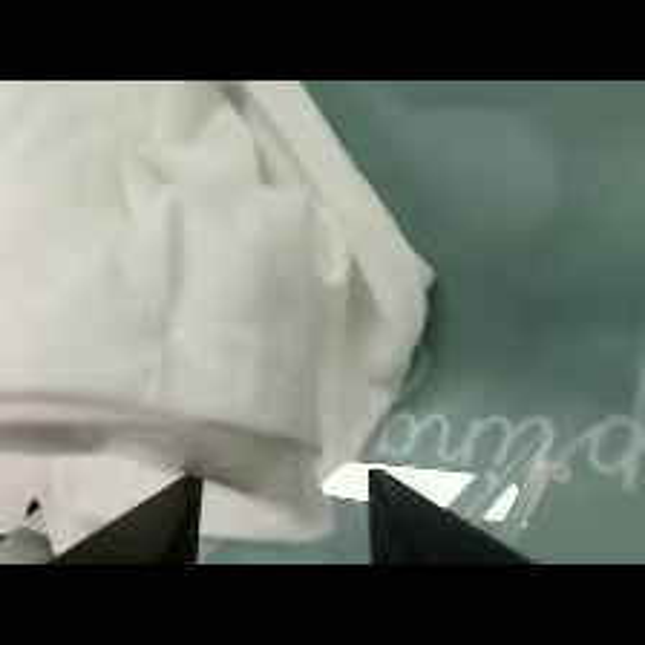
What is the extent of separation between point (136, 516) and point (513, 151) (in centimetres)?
12.1

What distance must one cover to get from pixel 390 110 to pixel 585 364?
0.08 meters

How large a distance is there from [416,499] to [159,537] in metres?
0.07

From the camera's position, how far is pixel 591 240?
0.482 ft

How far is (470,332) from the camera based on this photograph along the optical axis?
0.18 meters

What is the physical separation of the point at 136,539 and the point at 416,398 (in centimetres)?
9.7

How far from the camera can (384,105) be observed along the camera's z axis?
0.552 feet

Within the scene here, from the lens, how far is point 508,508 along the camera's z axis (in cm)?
19.4

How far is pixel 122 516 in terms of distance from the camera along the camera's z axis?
0.15 meters

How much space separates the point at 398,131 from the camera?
0.17 metres

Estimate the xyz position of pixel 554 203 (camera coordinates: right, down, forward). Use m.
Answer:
(0.062, -0.035, 0.149)

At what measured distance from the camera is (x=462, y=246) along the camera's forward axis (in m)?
0.17

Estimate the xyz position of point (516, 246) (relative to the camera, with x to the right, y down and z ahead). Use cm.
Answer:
(5.7, -2.7, 15.9)

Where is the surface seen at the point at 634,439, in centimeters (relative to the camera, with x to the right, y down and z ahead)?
(8.5, 1.9, 15.9)

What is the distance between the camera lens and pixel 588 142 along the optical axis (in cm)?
14.0

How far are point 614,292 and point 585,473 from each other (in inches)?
2.02

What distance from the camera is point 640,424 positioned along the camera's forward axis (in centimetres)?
15.7
